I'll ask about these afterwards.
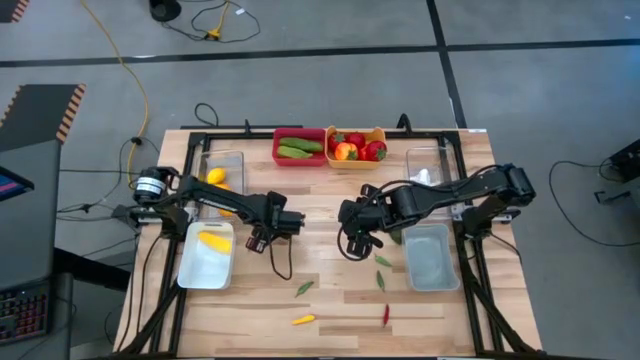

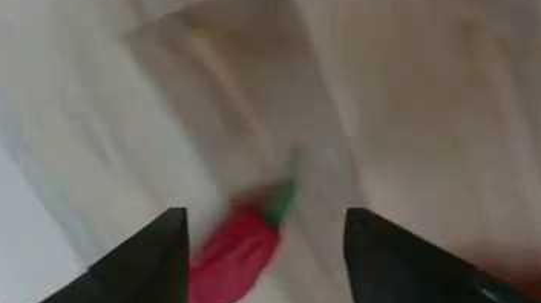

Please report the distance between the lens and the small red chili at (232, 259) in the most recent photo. 12.9 centimeters.
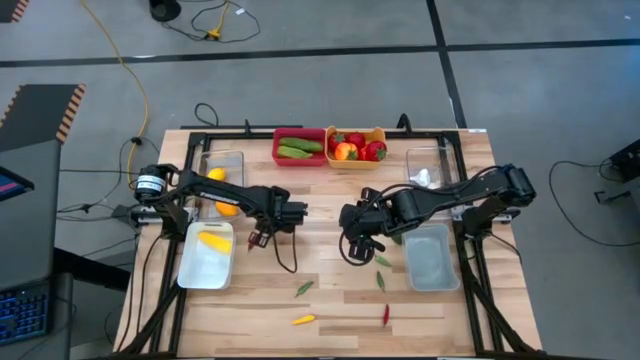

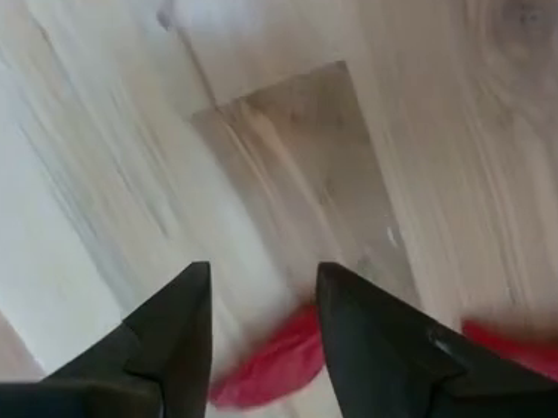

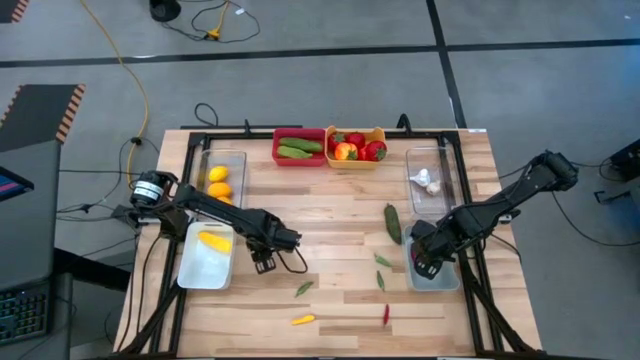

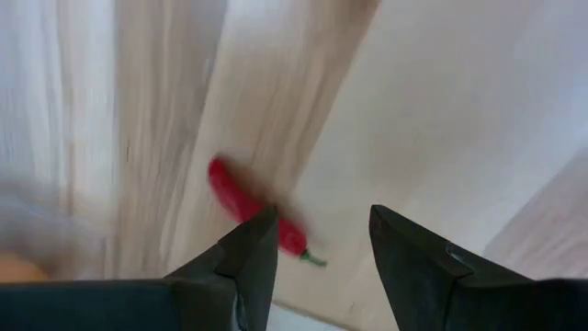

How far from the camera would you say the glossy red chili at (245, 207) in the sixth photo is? Its depth is about 12.2 centimeters.
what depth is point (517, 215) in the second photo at Depth: 12.2 centimeters.
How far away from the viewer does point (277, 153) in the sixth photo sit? It's 11.8 centimeters away.
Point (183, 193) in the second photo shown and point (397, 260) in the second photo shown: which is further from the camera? Point (183, 193) in the second photo shown is further away.
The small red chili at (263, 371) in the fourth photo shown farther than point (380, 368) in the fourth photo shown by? My estimate is 7.7 centimeters.
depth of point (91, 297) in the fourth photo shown I'd estimate 14.8 centimeters.
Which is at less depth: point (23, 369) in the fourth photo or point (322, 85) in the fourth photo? Point (322, 85) in the fourth photo is closer.
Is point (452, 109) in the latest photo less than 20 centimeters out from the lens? yep
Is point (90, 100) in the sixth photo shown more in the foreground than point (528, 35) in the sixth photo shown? nope
